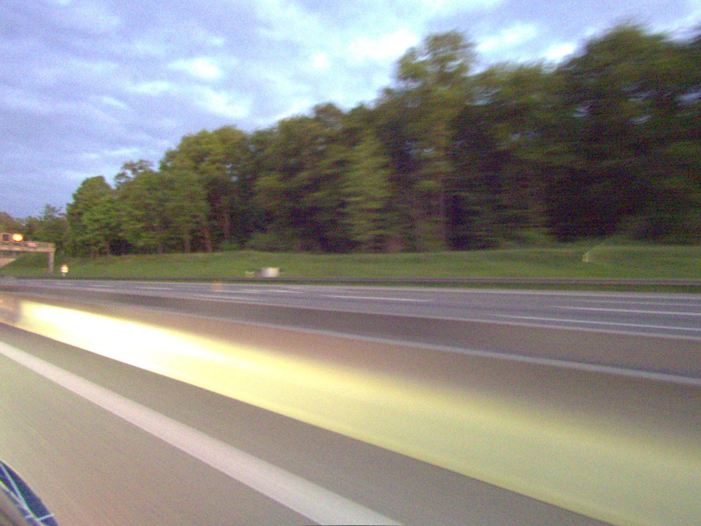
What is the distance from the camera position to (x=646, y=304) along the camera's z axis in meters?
16.1

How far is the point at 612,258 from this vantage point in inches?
1133

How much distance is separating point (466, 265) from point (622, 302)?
58.1ft

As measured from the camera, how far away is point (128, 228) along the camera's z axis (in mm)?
70513

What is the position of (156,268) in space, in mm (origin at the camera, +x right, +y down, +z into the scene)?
(-29901, 876, 67655)

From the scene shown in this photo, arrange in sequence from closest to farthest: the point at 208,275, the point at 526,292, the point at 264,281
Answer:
the point at 526,292 → the point at 264,281 → the point at 208,275

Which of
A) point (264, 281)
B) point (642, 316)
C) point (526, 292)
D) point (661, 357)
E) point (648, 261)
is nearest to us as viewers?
point (661, 357)

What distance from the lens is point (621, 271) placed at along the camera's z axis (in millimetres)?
26492

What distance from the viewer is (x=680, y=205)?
106 feet

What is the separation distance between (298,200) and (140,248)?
33.7m

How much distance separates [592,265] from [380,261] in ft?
60.7

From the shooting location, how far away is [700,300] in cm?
1788

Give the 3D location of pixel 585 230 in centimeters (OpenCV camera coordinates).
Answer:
(2442, -331, 4523)

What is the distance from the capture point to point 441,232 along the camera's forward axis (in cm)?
4698

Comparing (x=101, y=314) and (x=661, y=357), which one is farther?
(x=101, y=314)

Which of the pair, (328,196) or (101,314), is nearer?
(101,314)

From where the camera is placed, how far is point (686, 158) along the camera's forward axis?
30.6 metres

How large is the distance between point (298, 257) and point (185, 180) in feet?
87.3

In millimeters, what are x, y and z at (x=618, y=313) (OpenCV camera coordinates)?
(8299, 1508, 13450)

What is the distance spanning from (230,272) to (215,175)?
24.9 meters

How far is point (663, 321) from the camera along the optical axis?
11.4 m

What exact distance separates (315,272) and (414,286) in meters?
13.7

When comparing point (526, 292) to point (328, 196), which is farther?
point (328, 196)
